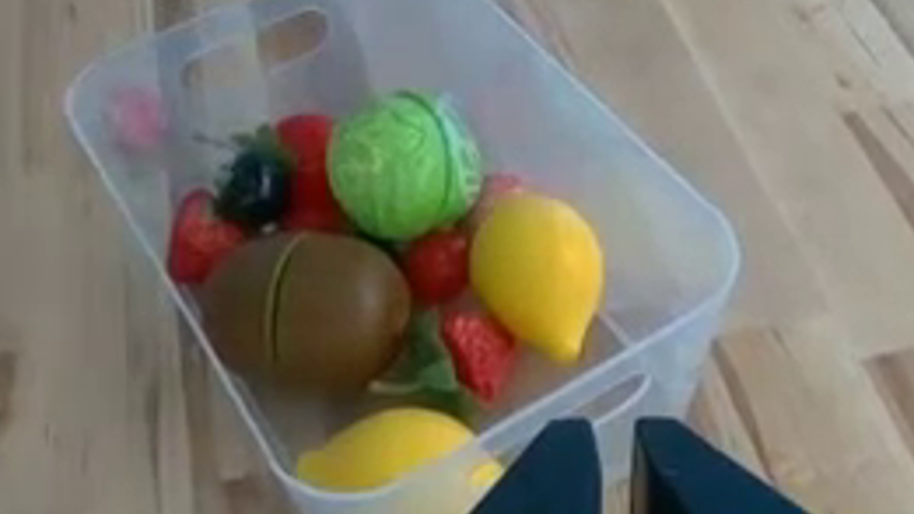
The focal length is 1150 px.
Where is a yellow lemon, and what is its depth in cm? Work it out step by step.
Position in the image: (537, 250)
Endpoints: (514, 333), (562, 201)
Apparent span = sqrt((562 - 514)^2 + (333 - 201)^2) = 140 px
True span: about 4.1 cm
Distance = focal length * true span / apparent span = 1150 * 4.1 / 140 = 33.7 cm
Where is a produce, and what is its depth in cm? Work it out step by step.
Position in the image: (302, 302)
Endpoints: (205, 292), (405, 325)
Apparent span = sqrt((405 - 205)^2 + (325 - 292)^2) = 203 px
True span: about 6.6 cm
Distance = focal length * true span / apparent span = 1150 * 6.6 / 203 = 37.4 cm
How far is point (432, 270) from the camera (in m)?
0.37
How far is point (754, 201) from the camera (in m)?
0.43
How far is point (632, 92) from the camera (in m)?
0.48
